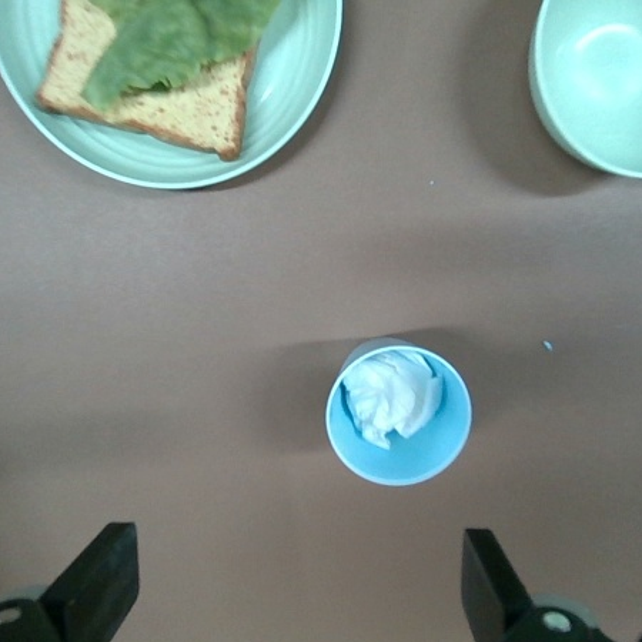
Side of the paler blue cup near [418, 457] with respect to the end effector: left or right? right
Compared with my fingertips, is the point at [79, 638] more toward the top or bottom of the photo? bottom
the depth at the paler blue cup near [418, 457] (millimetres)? 316 mm
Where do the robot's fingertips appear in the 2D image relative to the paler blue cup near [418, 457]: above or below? below
